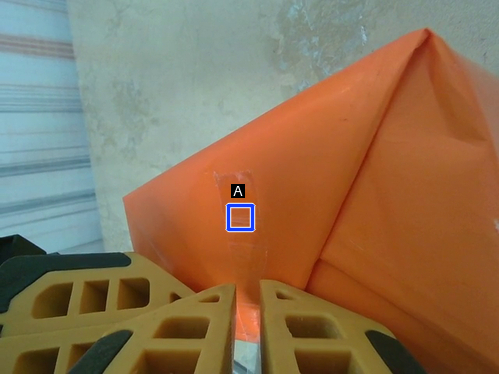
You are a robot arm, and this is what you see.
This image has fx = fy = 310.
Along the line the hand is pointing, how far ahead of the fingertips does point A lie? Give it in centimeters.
0.8 cm
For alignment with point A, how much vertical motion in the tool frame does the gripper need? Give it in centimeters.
Up: 2.3 cm
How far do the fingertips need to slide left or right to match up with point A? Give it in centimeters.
Left: 0.3 cm
